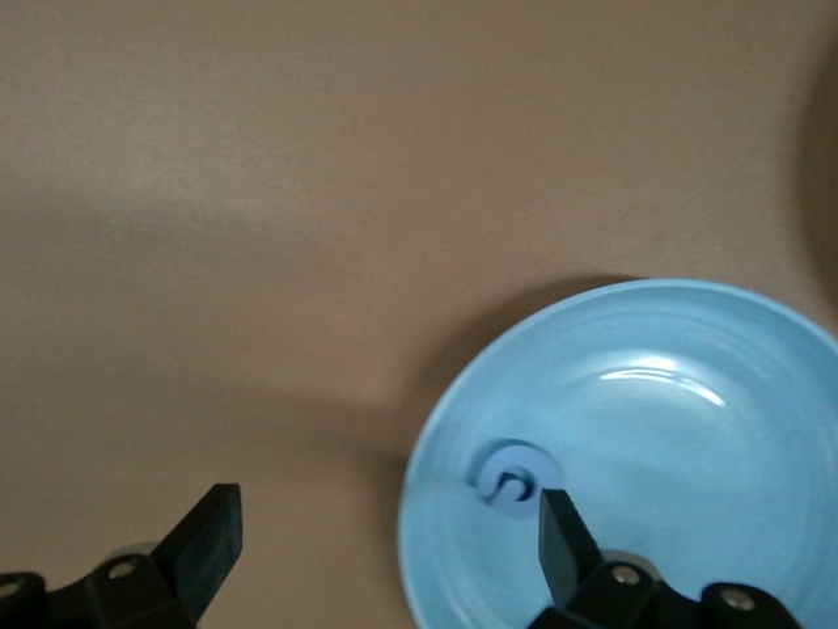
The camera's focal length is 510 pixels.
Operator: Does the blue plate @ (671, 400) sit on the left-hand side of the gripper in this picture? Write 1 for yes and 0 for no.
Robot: 0
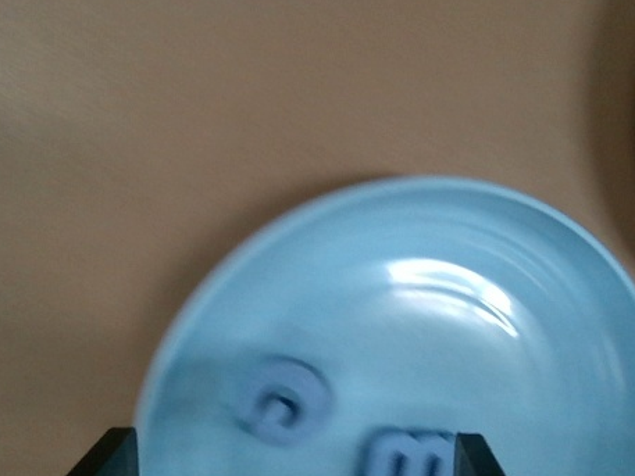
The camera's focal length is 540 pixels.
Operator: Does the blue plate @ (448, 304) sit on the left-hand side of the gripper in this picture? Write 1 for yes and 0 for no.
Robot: 0
